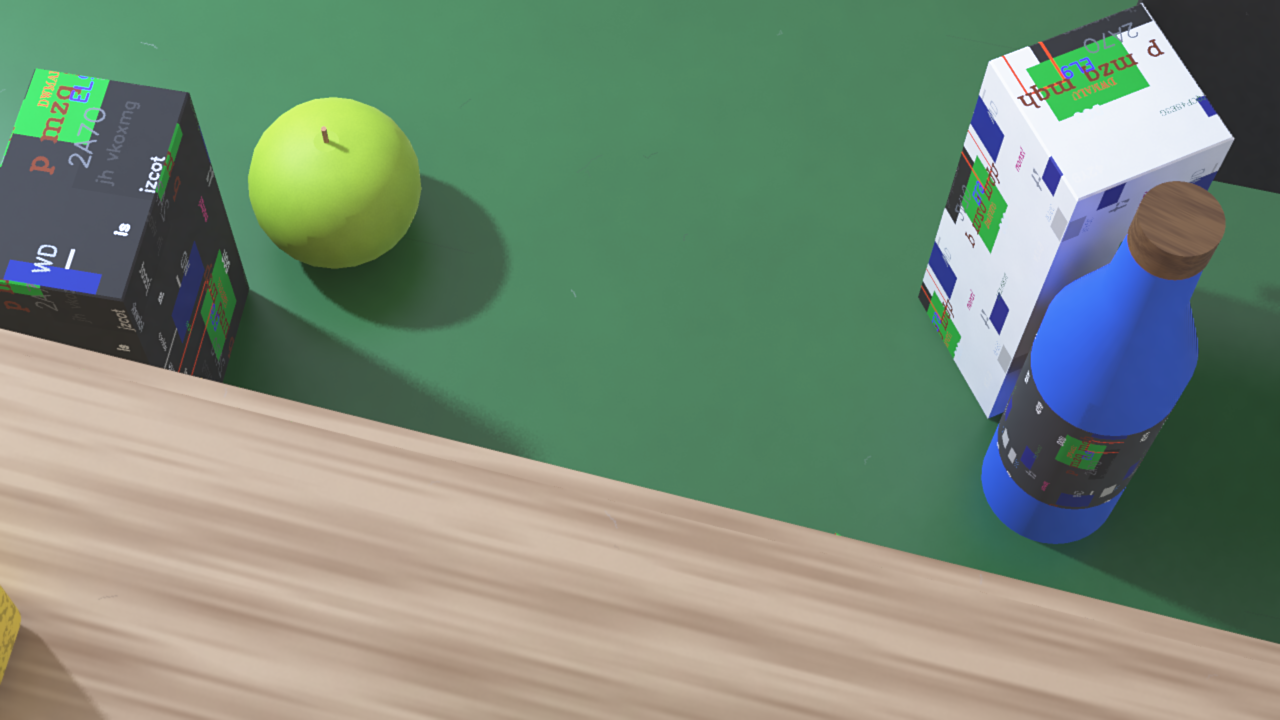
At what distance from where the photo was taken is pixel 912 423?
93.6 cm

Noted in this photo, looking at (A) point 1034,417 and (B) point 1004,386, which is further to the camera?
(B) point 1004,386

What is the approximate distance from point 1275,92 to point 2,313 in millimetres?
510

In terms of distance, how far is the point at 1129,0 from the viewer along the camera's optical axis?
3.417 ft

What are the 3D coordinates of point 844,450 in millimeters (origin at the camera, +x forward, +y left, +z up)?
(929, -91, -40)

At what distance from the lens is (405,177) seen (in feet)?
3.04

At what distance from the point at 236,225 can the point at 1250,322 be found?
0.47m

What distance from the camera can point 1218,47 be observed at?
2.701ft

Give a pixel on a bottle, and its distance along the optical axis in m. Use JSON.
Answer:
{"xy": [1104, 373], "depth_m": 0.778}

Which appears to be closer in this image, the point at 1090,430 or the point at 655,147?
the point at 1090,430

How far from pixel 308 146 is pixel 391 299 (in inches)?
3.40

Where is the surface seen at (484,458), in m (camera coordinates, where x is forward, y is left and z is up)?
(0.383, 0.029, -0.018)

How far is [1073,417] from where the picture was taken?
806 millimetres

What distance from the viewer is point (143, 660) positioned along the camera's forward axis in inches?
14.35

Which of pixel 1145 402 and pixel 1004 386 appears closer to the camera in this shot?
pixel 1145 402

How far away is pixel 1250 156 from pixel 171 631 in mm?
633

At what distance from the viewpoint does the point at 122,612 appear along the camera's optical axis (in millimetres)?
368

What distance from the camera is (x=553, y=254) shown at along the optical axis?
38.20 inches
